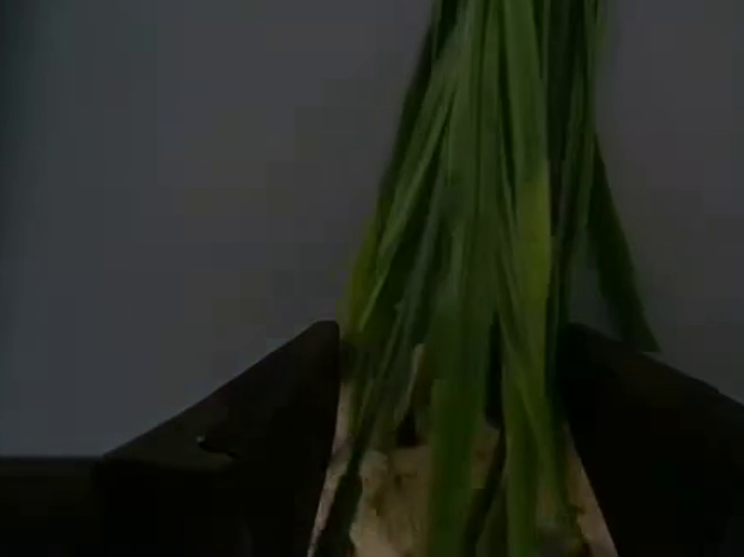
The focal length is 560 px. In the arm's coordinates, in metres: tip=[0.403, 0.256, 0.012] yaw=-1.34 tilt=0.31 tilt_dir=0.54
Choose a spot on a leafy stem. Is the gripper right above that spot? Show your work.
Leafy stem: at (481, 284)
Spot straight below the gripper: (458, 350)
Offset right in the picture ≈ 0.004 m
Offset up in the picture ≈ 0.014 m
Picture right, in the arm's axes = (cos(yaw), sin(yaw)) = (cos(-1.34), sin(-1.34)) = (0.229, -0.973)
Picture up, in the arm's axes = (-sin(yaw), cos(yaw)) = (0.973, 0.229)
Move = offset right * picture right + offset up * picture up = 0.004 * (0.229, -0.973) + 0.014 * (0.973, 0.229) = (0.015, -0.001) m
Target = tip + move = (0.403, 0.256) + (0.015, -0.001) = (0.418, 0.255) m
Length of the move = sqrt(0.015^2 + (-0.001)^2) = 0.015 m
Lined up (within 0.02 m)? 0.015 < 0.02, so yes
